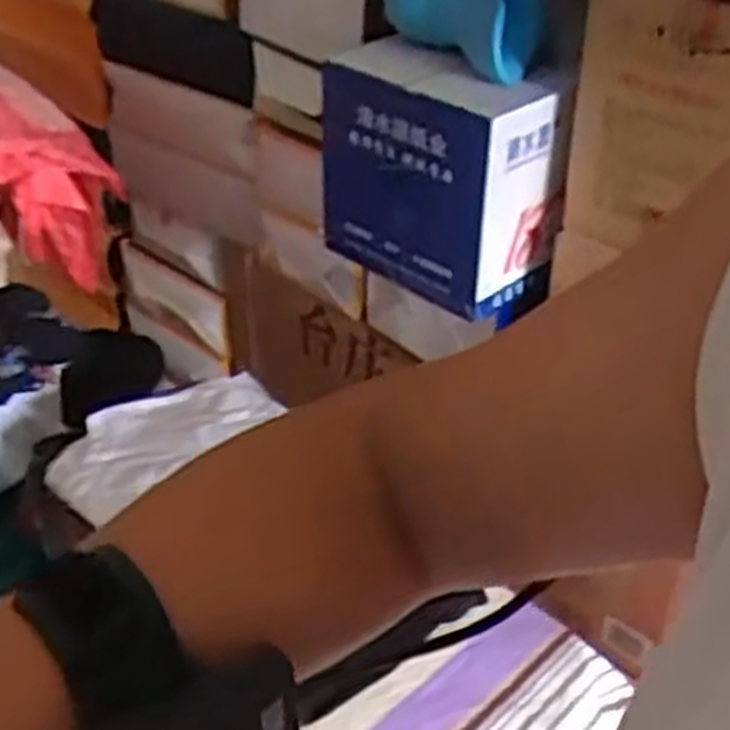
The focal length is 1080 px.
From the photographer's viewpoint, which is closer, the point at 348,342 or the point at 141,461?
the point at 141,461

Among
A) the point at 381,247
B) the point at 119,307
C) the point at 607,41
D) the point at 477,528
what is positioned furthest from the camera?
the point at 119,307

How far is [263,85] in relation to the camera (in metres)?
1.402

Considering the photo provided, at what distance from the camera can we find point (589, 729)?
1.173 meters

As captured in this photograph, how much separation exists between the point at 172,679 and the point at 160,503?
0.070 m

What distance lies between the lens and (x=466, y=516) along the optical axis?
0.382 meters

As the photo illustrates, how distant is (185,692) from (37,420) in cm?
107.3

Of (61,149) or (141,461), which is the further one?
(61,149)

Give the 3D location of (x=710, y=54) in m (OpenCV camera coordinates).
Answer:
(0.338, -0.304, 1.047)

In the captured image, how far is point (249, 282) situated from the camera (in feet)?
5.384

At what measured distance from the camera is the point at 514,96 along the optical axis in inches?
46.56

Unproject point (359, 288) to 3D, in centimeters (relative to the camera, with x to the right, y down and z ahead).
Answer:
(-0.7, -10.5, 148.7)

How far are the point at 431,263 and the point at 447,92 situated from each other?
19.3 centimetres

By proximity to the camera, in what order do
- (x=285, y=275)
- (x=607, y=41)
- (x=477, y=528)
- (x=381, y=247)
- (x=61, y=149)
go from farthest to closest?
(x=285, y=275) → (x=61, y=149) → (x=381, y=247) → (x=607, y=41) → (x=477, y=528)

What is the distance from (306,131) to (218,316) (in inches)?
17.14

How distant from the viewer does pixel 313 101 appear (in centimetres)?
139.0

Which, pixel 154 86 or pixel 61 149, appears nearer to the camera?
pixel 61 149

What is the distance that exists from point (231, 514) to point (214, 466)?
0.070 ft

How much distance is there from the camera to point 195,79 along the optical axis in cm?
159.5

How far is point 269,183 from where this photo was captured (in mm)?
1479

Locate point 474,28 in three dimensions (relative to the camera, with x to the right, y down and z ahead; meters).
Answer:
(0.124, -0.379, 1.205)

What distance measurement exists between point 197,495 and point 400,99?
0.880 meters

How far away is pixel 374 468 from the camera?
1.245ft
